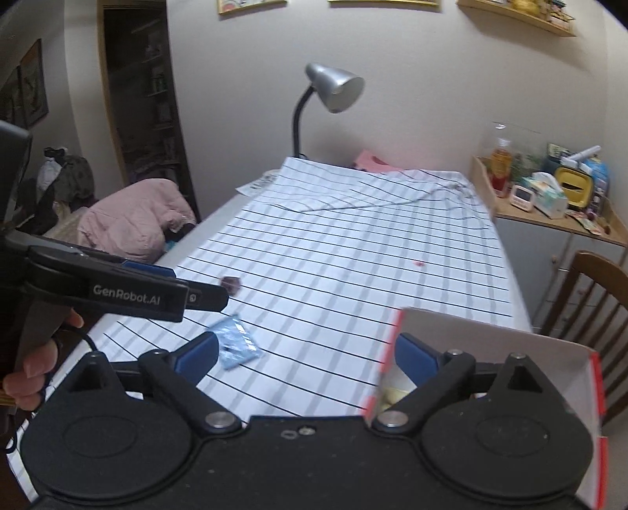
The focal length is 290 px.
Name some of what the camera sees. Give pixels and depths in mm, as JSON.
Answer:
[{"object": "blue packet", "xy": [238, 341], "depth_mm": 425}, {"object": "box", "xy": [491, 337], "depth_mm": 286}, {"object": "pink jacket", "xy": [134, 220], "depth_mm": 987}]

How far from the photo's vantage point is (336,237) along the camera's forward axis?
66.0cm

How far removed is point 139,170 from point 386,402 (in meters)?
3.632

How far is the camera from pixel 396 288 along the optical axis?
0.507 metres

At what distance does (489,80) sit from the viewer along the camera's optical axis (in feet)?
2.333

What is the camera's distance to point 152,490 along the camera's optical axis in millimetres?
33

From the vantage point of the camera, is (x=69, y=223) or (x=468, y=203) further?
(x=69, y=223)

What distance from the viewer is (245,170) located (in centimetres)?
122.5

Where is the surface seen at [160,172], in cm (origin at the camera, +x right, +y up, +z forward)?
(-179.6, 115.8, 308.5)

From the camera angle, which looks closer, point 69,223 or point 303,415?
point 303,415

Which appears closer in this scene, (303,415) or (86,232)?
(303,415)

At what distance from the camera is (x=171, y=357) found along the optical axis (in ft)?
0.303

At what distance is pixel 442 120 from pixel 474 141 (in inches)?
5.57

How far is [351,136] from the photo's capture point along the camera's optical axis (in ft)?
3.330

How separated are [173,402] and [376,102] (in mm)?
1090

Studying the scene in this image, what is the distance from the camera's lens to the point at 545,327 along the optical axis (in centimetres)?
69.3

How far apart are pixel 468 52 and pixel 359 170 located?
613 mm

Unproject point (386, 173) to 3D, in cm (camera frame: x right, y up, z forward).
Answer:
(25.8, 31.5, 91.4)
